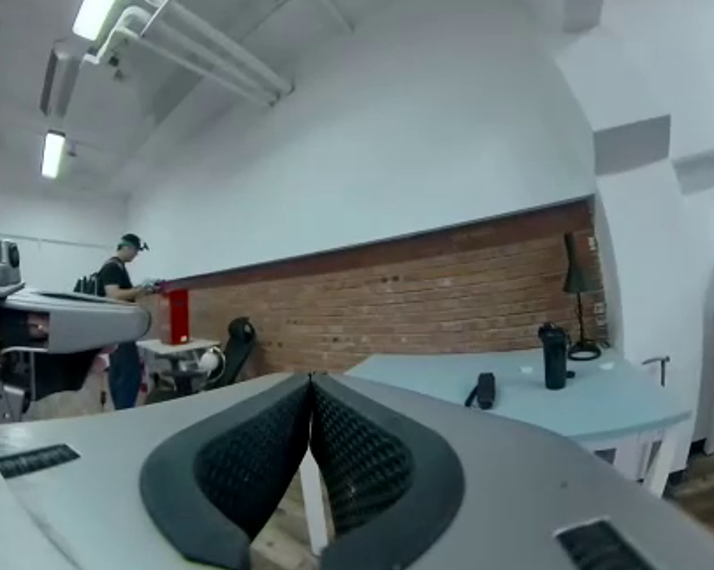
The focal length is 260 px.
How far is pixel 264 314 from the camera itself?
2.13 m

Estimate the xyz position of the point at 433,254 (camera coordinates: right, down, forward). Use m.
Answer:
(0.428, -0.164, 1.481)

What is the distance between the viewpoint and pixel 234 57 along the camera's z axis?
1.34m

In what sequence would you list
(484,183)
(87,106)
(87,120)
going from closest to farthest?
(484,183) < (87,106) < (87,120)

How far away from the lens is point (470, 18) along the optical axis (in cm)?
109.7

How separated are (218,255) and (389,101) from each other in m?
1.88

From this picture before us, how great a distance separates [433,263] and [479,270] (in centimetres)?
24.6

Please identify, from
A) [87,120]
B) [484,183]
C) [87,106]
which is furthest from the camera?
[87,120]

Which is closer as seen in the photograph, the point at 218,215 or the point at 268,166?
the point at 268,166

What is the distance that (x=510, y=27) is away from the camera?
39.71 inches

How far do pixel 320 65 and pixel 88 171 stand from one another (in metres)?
3.89

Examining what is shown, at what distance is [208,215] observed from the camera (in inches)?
90.13

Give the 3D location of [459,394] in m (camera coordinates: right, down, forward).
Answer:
(0.368, 0.394, 0.934)

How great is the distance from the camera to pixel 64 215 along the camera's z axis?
9.116 ft

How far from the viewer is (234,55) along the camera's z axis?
132.9 centimetres

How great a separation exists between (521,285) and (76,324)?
1539mm

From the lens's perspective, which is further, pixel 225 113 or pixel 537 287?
pixel 225 113

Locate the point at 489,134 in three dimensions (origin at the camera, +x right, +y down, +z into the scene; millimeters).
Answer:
(693, -721, 1166)

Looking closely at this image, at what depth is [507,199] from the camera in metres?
1.17

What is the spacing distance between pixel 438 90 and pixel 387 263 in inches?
41.21

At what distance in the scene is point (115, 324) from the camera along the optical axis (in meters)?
0.15

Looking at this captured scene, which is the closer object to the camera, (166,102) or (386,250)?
(386,250)

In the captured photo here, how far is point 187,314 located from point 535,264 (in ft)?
9.09
